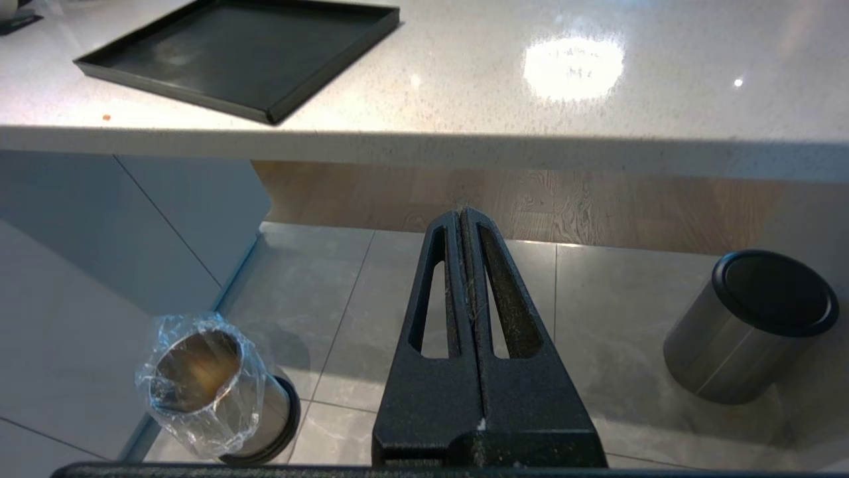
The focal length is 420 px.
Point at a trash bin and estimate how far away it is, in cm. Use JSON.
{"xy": [761, 309], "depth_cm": 75.0}
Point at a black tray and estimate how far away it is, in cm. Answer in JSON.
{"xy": [240, 57], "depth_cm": 49.0}
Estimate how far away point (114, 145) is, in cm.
44.8
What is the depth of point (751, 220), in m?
1.23
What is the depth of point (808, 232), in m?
0.82
